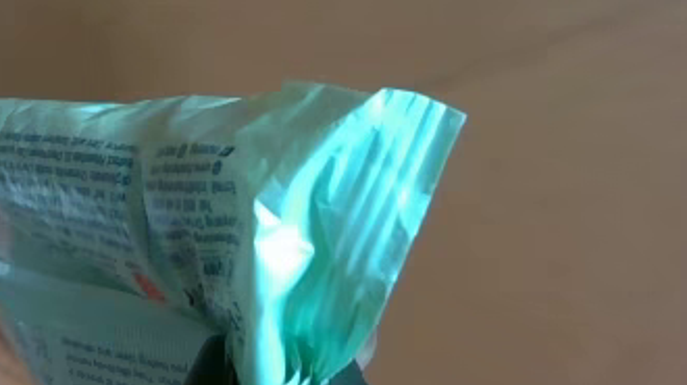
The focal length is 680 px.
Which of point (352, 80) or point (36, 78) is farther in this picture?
point (36, 78)

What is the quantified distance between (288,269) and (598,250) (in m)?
0.19

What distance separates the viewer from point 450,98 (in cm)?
21.4

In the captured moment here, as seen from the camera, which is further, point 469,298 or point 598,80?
point 469,298

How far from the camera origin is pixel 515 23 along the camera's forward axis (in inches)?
7.68

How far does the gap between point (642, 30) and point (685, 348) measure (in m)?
0.14

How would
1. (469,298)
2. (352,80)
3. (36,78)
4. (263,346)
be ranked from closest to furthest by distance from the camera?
1. (263,346)
2. (352,80)
3. (36,78)
4. (469,298)

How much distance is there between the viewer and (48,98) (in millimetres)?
245

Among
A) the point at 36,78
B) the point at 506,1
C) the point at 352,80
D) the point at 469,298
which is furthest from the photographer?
the point at 469,298

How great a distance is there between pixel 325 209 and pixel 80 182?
0.136 feet

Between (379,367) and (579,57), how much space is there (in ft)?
0.56

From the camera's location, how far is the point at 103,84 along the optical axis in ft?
0.77

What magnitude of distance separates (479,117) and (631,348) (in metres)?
0.12

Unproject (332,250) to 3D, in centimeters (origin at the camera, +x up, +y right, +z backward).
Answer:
(-0.7, -0.2, -8.2)

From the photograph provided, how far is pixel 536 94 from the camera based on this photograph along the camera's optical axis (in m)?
0.21

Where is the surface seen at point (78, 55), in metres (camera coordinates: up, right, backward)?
(0.049, -0.095, -0.229)

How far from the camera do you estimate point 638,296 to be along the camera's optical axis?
256mm

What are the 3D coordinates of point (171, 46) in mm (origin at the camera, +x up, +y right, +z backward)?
(49, -58, -220)

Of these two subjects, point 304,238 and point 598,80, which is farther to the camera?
point 598,80

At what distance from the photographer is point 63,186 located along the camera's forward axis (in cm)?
10.1

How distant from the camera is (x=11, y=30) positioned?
22.8 cm

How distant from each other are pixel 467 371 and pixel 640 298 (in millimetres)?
80

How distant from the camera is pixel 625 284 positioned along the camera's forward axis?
0.25m
